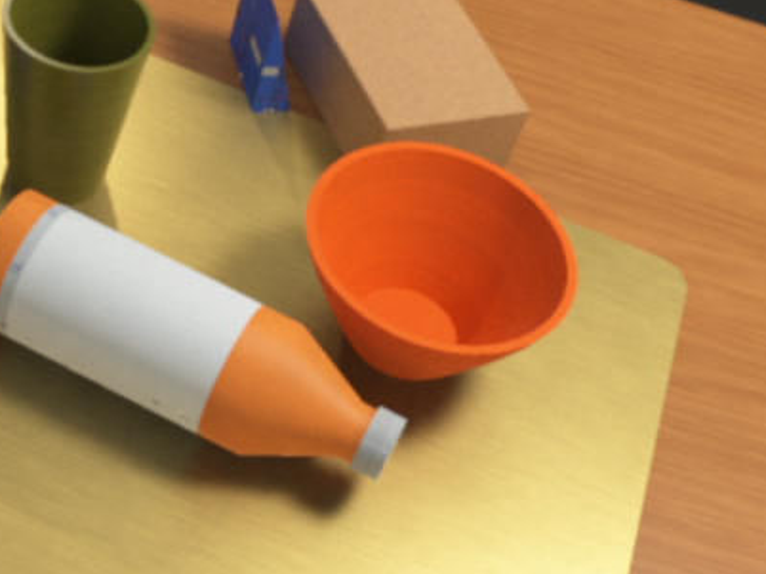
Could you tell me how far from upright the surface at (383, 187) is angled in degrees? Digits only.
26
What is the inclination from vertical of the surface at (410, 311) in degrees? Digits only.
90
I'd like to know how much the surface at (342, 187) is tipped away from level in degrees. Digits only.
68
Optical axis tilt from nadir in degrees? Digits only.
44
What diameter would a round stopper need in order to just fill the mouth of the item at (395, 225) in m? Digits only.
0.12
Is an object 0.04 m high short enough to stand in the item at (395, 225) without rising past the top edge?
yes
